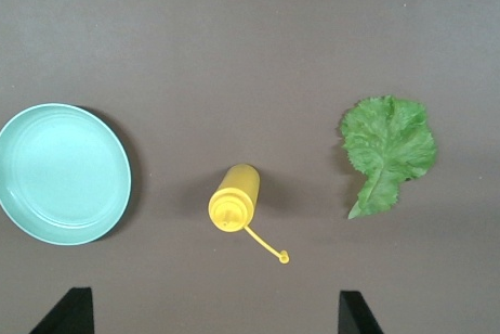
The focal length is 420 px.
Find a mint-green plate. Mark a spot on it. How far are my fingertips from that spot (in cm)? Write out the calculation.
Where the fingertips would meet: pixel (219, 299), depth ≈ 16.4 cm
Mint-green plate: pixel (61, 171), depth ≈ 58.7 cm
Ahead = object depth - fingertip depth = 58.7 - 16.4 = 42.3 cm
Right of the fingertips ≈ -25.1 cm
Down from the fingertips ≈ -2.5 cm
Distance = √(ahead² + right² + down²) = √(42.3² + (-25.1)² + (-2.5)²) = 49.2 cm
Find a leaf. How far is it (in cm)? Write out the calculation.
Location: (390, 145)
Opposite edges: (384, 97), (394, 203)
Apparent size = √((394 - 384)² + (203 - 97)²) = 106 px
Physical size ≈ 14.0 cm
Depth = focal length × physical size / apparent size = 420 × 14.0 / 106 = 55.5 cm
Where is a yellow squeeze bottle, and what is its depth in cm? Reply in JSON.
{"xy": [234, 200], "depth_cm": 42.8}
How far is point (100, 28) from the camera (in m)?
0.555
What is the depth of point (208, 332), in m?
0.620
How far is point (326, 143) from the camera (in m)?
0.558
